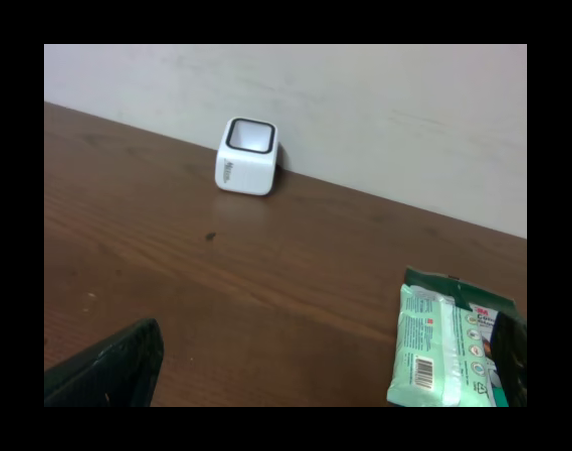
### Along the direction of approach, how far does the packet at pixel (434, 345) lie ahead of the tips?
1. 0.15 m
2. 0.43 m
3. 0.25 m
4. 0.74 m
1

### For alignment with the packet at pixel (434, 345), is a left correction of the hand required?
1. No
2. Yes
1

